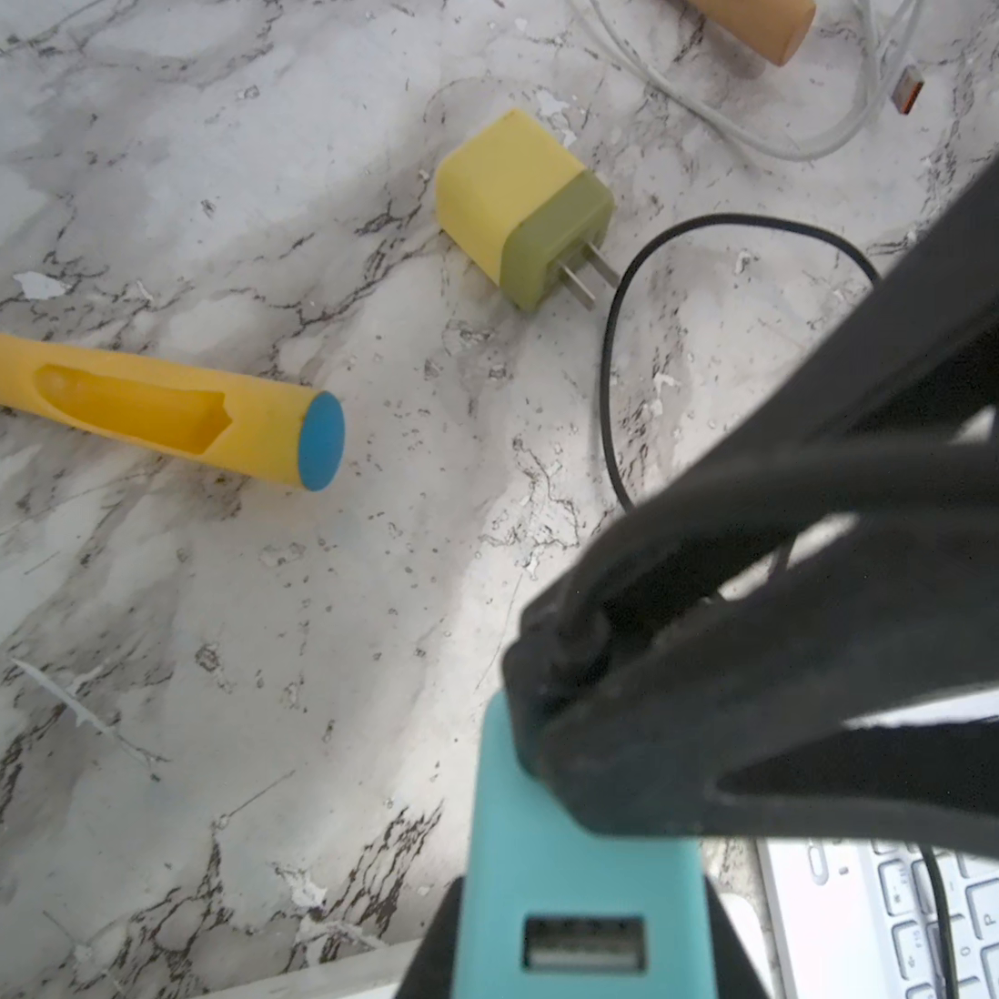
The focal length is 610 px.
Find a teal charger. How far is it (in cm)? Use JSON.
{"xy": [549, 915], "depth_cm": 6.4}
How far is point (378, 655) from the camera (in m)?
0.181
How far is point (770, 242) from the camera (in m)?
0.244
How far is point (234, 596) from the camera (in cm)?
17.6
